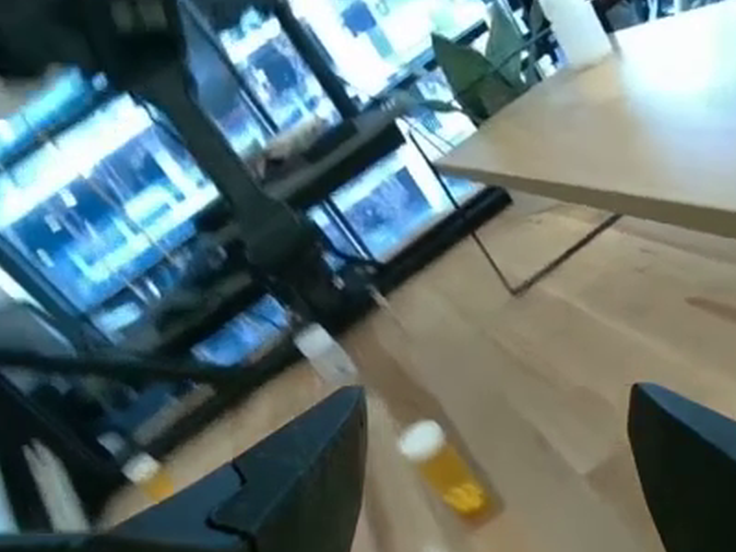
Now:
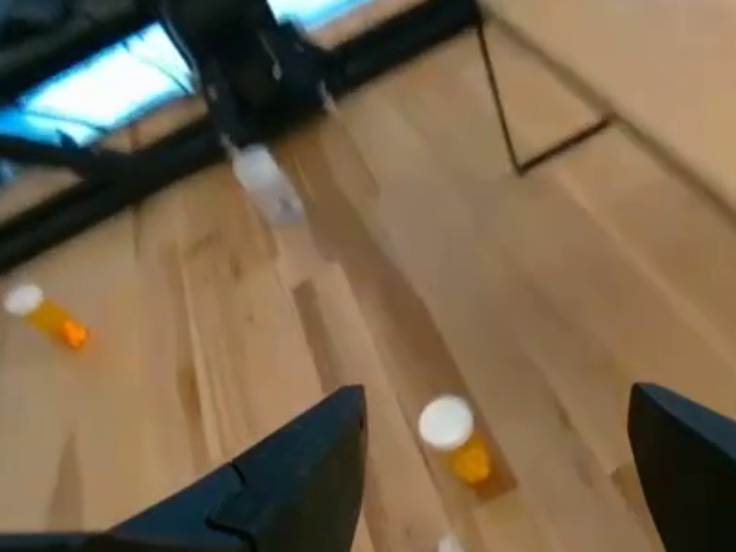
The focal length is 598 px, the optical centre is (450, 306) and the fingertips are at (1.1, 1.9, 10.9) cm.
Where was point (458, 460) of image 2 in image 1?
[454, 494]
